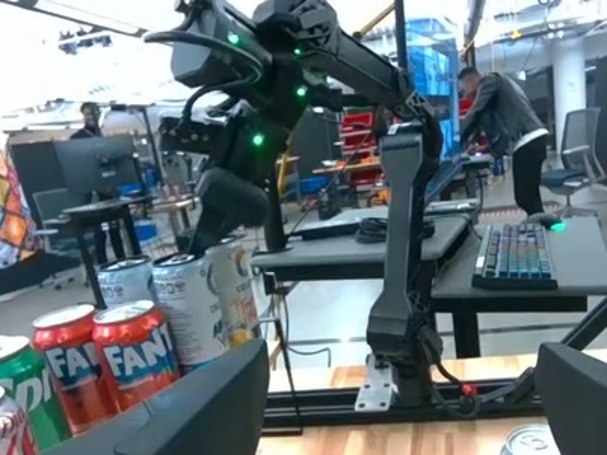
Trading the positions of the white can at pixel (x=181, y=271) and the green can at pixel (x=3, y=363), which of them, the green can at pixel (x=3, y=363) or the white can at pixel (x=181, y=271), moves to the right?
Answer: The green can
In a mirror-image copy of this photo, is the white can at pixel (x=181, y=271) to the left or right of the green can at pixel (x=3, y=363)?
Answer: Left
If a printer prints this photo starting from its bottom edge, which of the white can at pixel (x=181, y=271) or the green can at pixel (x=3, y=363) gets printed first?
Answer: The green can
